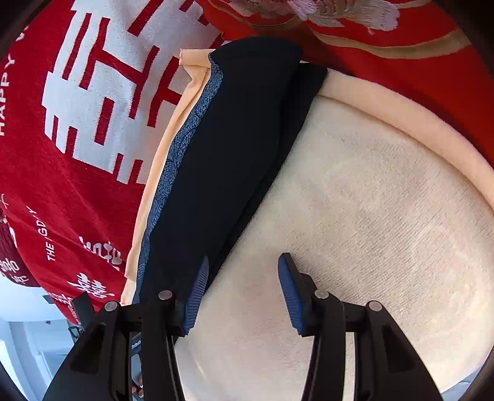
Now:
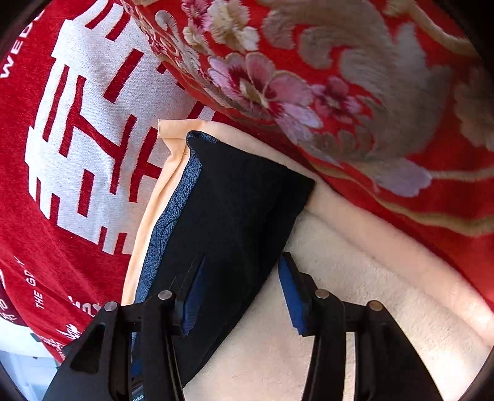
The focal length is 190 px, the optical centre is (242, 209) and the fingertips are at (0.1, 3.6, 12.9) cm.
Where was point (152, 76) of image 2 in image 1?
[176, 12]
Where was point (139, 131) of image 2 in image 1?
[161, 59]
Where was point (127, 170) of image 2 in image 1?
[147, 95]
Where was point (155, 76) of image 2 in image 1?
[179, 12]
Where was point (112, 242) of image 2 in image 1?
[127, 170]
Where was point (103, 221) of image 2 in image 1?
[120, 147]
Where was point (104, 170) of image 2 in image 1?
[125, 96]
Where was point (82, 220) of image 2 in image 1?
[98, 148]
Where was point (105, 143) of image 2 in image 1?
[128, 70]
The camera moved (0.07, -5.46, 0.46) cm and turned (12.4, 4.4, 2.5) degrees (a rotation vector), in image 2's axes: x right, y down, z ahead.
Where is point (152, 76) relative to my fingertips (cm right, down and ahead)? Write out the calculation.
Match in image 1: (176, 12)
Lens distortion: too large to triangulate
Depth ≈ 16.8 cm
Right of the camera ≈ -10.9 cm
Down from the camera ≈ -16.1 cm
Offset = (right, down, depth) − fingertips = (-10.9, -16.1, 16.8) − (0.1, 3.6, 12.9) = (-11.0, -19.7, 3.9) cm
Between the fingers? no
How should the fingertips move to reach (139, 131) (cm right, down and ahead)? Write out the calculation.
Match in image 1: (161, 59)
Lens distortion: too large to triangulate
Depth ≈ 20.4 cm
Right of the camera ≈ -13.3 cm
Down from the camera ≈ -10.0 cm
Offset = (right, down, depth) − fingertips = (-13.3, -10.0, 20.4) − (0.1, 3.6, 12.9) = (-13.4, -13.6, 7.5) cm
Between the fingers? no
